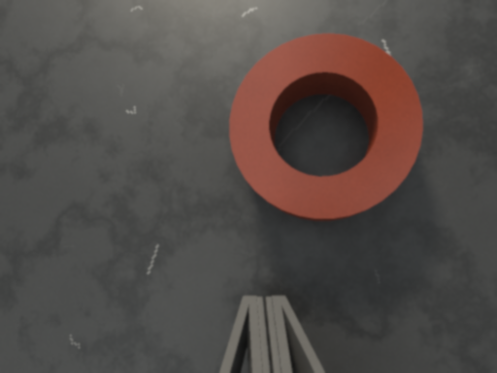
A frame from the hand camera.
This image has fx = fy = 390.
gap fingertips the roll of tape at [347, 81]: 3 in.
end effector aim correction toward pixel [21, 157]: Left 4 in, up 1 in.
pixel [28, 23] horizontal side vs hand: Left.
alignment offset from the gripper's centerline to pixel [229, 23]: Left 0 in, up 3 in.
pixel [28, 23] distance to camera: 6 in.
approach-axis distance from the gripper tips to pixel [229, 23]: 3 in.
fingertip approach distance pixel [21, 157]: 2 in.
